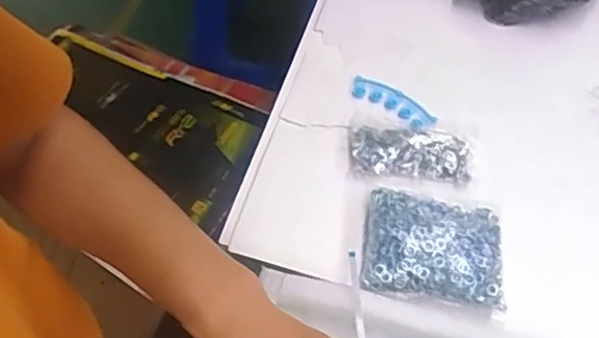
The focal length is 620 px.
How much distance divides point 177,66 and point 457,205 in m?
0.78

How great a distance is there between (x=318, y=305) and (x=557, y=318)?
0.22m

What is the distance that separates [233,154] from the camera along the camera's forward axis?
105.8 centimetres

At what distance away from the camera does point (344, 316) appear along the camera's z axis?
494 mm

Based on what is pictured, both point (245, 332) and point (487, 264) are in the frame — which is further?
point (487, 264)

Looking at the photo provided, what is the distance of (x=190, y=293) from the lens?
1.415 feet

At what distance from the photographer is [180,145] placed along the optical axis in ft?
3.59

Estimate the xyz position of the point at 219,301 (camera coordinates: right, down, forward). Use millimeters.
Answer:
(-55, 91, 429)

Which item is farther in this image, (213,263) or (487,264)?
(487,264)

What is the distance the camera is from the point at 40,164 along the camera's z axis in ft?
1.52

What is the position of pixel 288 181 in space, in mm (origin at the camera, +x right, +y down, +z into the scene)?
(-11, 13, 642)

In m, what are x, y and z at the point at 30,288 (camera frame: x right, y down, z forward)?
(-0.209, 0.093, 0.484)

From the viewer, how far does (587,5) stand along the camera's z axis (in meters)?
0.76

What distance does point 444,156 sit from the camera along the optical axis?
613 millimetres

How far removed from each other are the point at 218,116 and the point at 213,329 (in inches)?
28.69

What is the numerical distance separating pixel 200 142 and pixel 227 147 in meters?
0.06

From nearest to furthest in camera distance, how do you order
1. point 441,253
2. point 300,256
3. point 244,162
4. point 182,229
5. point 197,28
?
point 182,229 < point 441,253 < point 300,256 < point 244,162 < point 197,28

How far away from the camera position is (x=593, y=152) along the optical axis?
0.66 metres

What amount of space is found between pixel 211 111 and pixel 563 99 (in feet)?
2.06

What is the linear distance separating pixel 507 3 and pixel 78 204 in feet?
1.81

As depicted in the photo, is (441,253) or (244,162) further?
(244,162)

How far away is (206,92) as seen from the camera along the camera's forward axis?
115.6 centimetres

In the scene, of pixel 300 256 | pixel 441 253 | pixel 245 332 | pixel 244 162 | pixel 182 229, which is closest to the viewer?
pixel 245 332
